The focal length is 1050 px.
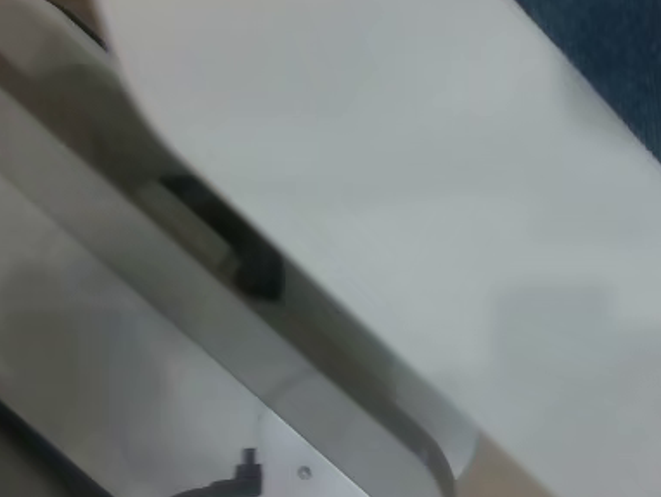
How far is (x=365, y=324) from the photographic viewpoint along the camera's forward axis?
0.757 feet

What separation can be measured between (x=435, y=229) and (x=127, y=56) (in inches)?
2.98

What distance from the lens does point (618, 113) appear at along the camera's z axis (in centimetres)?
20.9

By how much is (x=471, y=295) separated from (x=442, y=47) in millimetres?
52

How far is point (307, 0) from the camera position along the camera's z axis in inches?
8.63

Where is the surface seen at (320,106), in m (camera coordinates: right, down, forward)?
(-0.002, -0.030, 0.223)

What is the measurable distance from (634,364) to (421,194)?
0.188ft

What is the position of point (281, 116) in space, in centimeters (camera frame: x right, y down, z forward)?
(-1.0, -2.8, 22.5)

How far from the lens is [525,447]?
22.7cm

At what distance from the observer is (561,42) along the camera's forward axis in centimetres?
20.9

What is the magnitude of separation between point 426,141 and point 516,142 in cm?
1.9

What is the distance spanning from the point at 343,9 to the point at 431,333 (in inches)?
2.77

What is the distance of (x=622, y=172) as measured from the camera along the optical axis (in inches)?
8.30

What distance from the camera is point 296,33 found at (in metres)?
0.221

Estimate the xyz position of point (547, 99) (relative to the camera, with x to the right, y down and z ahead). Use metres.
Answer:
(0.044, -0.030, 0.211)

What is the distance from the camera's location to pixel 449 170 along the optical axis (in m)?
0.219

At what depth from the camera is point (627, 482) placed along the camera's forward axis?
224mm

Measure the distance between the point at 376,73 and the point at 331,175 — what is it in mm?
23
